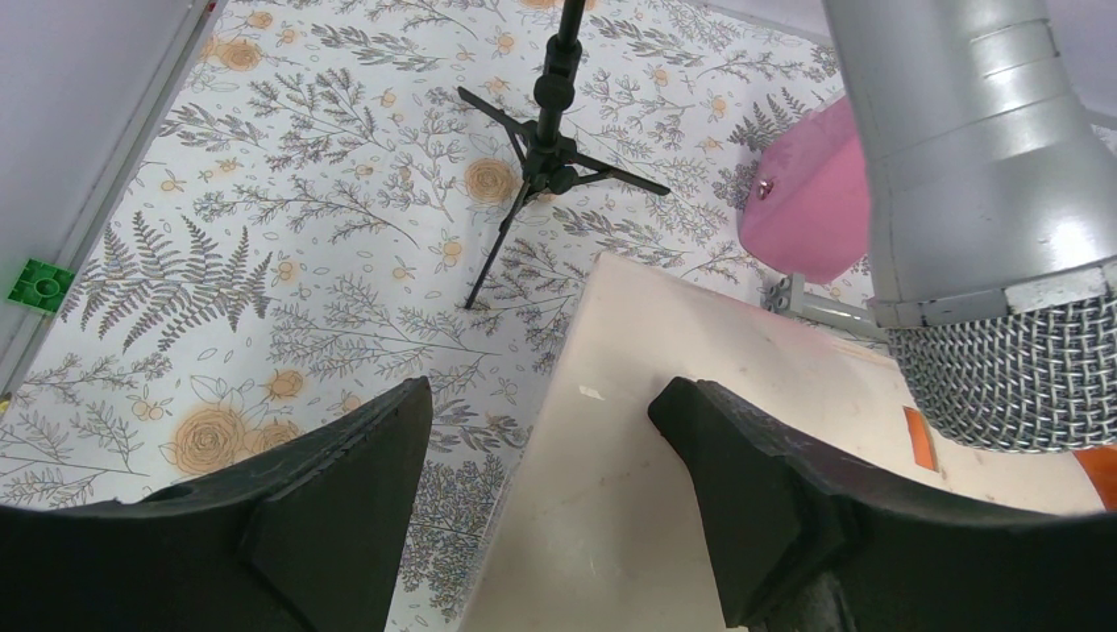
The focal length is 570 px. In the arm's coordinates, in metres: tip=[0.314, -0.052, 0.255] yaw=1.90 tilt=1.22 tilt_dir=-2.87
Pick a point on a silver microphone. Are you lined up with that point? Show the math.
Silver microphone: pixel (991, 165)
Where the gripper would land if lowered straight down: (550, 396)
Gap right in the image ≈ 0.068 m
Gap up in the image ≈ 0.028 m
Image right, in the arm's axes = (cos(yaw), sin(yaw)) = (cos(1.90), sin(1.90)) = (-0.323, 0.946)
Image up, in the arm's axes = (-sin(yaw), cos(yaw)) = (-0.946, -0.323)
Move = gap right · image right + gap up · image up = 0.068 · (-0.323, 0.946) + 0.028 · (-0.946, -0.323) = (-0.048, 0.055) m
New position = tip + move = (0.314, -0.052) + (-0.048, 0.055) = (0.266, 0.003) m
Length of the move = √((-0.048)² + 0.055²) = 0.073 m
Lined up (within 0.02 m)? 0.073 ≥ 0.02, so no
